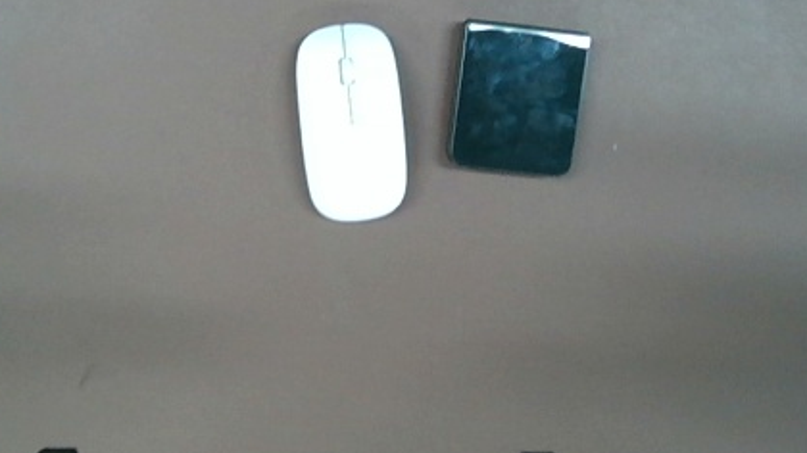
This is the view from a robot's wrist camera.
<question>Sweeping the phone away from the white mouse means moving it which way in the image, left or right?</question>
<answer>Right</answer>
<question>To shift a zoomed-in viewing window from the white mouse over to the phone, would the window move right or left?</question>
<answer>Right</answer>
